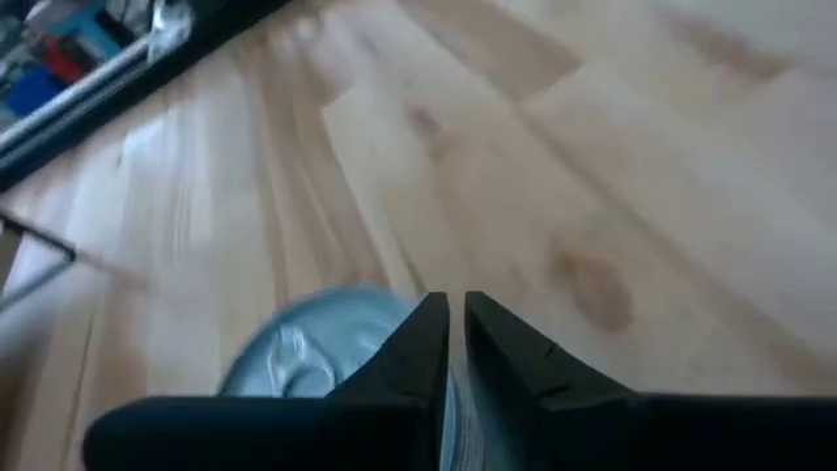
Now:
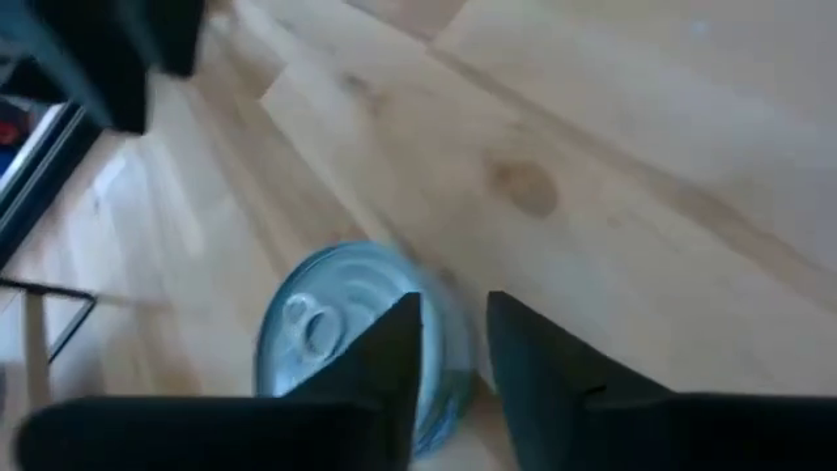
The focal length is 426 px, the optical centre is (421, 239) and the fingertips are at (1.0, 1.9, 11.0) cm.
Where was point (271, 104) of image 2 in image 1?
[330, 116]
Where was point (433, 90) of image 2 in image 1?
[508, 153]
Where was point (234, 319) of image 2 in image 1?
[213, 325]
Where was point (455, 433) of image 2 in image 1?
out of view
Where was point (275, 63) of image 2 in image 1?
[347, 78]
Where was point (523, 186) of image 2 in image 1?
[591, 287]
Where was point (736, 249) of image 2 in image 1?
out of view
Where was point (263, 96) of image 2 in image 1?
[326, 106]
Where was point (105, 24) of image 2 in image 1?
out of view
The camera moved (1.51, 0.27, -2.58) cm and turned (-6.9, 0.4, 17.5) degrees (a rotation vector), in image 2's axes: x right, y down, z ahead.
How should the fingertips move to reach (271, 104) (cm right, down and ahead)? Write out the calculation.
In image 1: (330, 116)
Lens distortion: small, but the parallax is too slight for a reliable depth
Estimated depth ≈ 28.2 cm
Right of the camera ≈ -10.0 cm
Down from the camera ≈ -9.1 cm
From the fingertips = (right, down, depth) − fingertips = (-10.0, -9.1, 28.2) − (1.0, 1.9, 11.0) = (-11.0, -11.0, 17.2) cm
Would closing now pinch that exact spot? no
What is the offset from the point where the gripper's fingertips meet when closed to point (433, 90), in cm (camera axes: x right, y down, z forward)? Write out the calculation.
In image 1: (508, 153)
Lens distortion: small
Corrected for the turn = (508, 153) rotated by (6.9, -0.4, -17.5) degrees = (469, 76)
Disparity in x = 469 − 433 = 36 px
Pixels from centre = 469 − 421 = 48 px
Depth = (focal length × move right − pixels from centre × move ahead) ÷ disparity = (426 × 1.51 − 48 × (-2.58)) ÷ 36 = (643.26 − (-123.84)) ÷ 36 = 767.1 ÷ 36 = 21.3 cm
Right of the camera = (x − centre x) × depth ÷ focal length = (433 − 421) × 21.3 ÷ 426 = 0.6 cm
Down from the camera = (y − centre y) × depth ÷ focal length = (90 − 239) × 21.3 ÷ 426 = -7.5 cm
From the fingertips = (right, down, depth) − fingertips = (0.6, -7.5, 21.3) − (1.0, 1.9, 11.0) = (-0.4, -9.4, 10.3) cm
Would closing now pinch that exact spot? no
